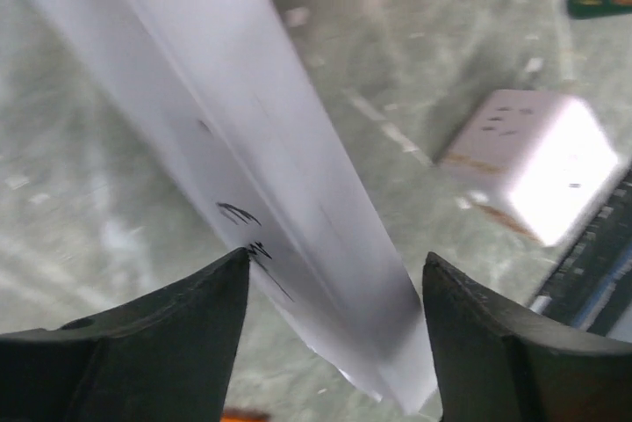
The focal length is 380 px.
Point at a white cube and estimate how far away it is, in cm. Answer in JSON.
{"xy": [532, 158], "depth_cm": 16.6}
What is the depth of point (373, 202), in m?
0.207
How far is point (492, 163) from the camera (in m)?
0.176
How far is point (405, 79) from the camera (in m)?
0.190
